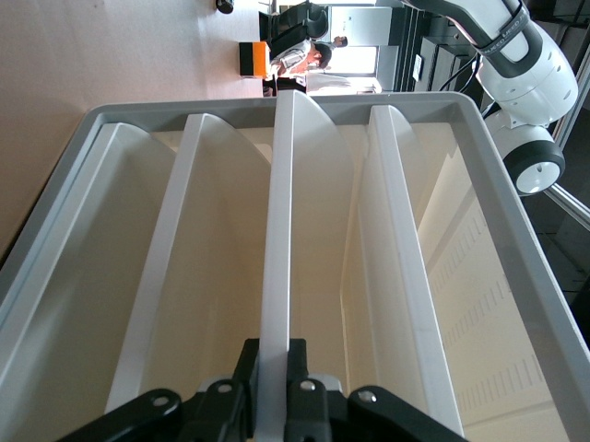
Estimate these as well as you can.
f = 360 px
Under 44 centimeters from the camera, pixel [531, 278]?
yes
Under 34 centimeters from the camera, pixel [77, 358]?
yes
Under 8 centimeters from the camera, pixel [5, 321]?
no
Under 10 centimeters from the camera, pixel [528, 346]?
no
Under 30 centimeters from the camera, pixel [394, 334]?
yes
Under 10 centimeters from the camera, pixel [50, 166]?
no
